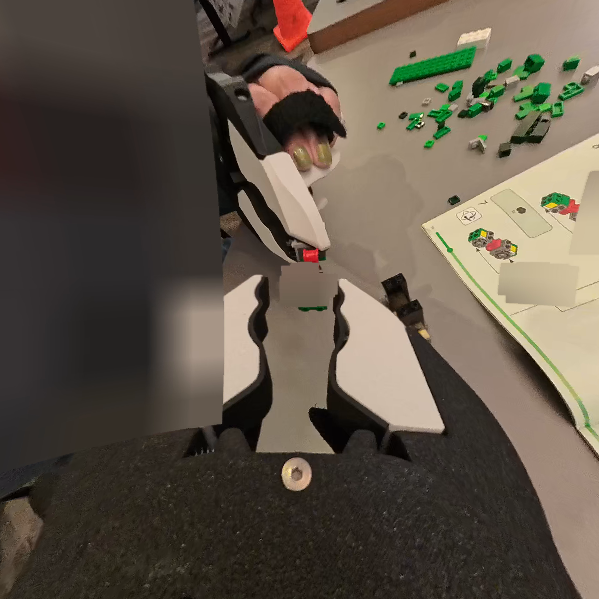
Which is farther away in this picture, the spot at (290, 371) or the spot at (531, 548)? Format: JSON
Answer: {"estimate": "spot at (290, 371)"}
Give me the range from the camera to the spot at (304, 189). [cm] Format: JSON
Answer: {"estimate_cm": 13.4}
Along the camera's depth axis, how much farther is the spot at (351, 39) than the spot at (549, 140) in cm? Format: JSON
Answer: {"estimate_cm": 21.2}
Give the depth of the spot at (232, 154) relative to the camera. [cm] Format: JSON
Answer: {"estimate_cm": 17.3}
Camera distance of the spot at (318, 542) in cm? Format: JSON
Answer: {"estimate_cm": 4.1}
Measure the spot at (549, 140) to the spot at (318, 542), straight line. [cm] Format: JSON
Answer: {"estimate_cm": 35.3}
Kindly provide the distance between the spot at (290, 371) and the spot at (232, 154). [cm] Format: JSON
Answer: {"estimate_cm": 19.7}
